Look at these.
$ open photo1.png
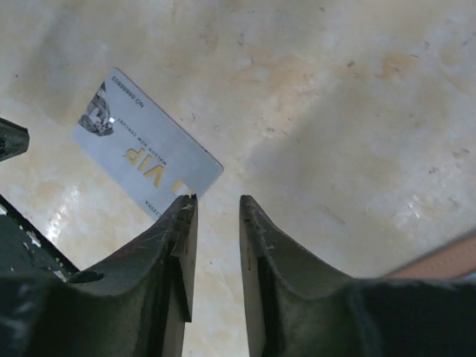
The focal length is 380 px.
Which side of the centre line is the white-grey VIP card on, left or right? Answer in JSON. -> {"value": "left"}
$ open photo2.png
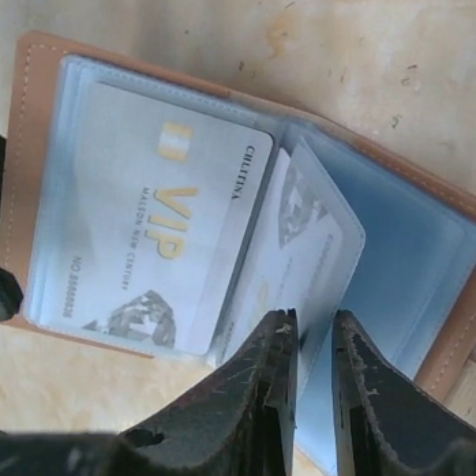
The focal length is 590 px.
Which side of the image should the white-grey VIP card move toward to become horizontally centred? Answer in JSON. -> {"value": "right"}
